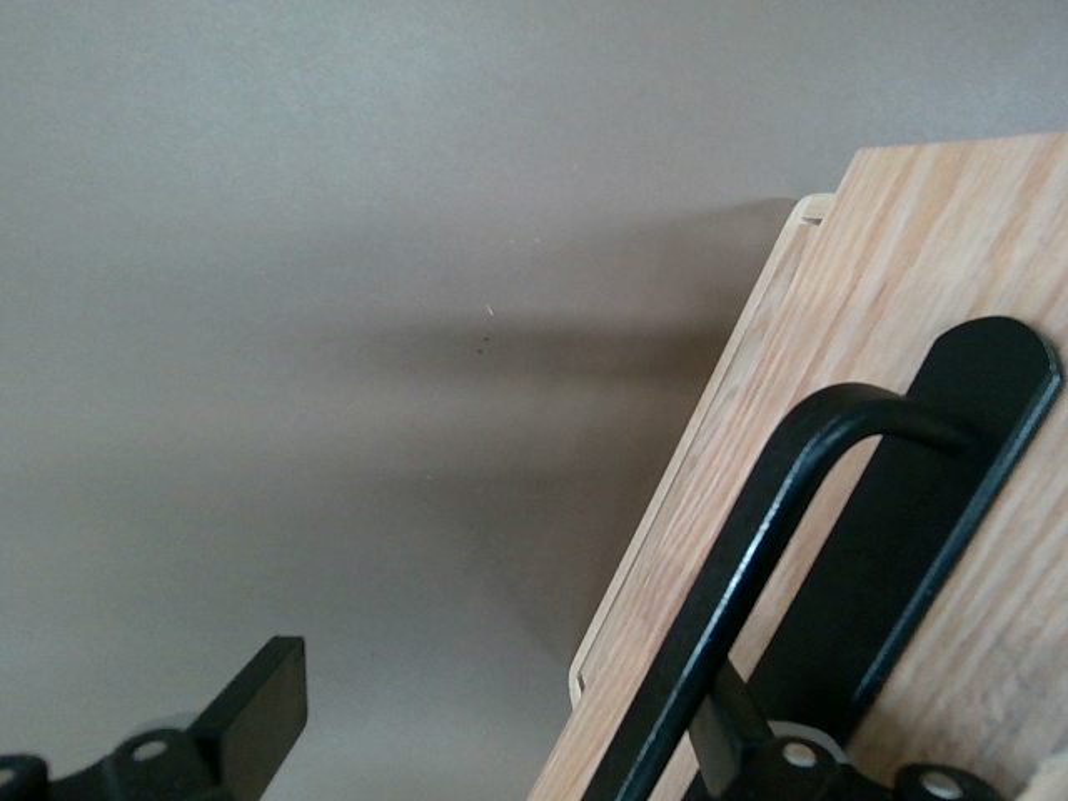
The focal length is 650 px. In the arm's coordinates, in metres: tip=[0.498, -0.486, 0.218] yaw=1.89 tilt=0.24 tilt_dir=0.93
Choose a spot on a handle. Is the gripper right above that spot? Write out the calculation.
Handle: pixel (783, 519)
Spot straight below the gripper: (459, 368)
Offset right in the picture ≈ 0.051 m
Offset up in the picture ≈ 0.047 m, after correcting for the viewing angle (in raw pixels, the point is below the landing spot)
Picture right, in the arm's axes = (cos(yaw), sin(yaw)) = (cos(1.89), sin(1.89)) = (-0.314, 0.949)
Picture up, in the arm's axes = (-sin(yaw), cos(yaw)) = (-0.949, -0.314)
Move = offset right × picture right + offset up × picture up = 0.051 × (-0.314, 0.949) + 0.047 × (-0.949, -0.314) = (-0.061, 0.034) m
Target = tip + move = (0.498, -0.486) + (-0.061, 0.034) = (0.437, -0.452) m
Distance to move = √((-0.061)² + 0.034²) = 0.070 m
Lined up (within 0.02 m)? 0.070 ≥ 0.02, so no
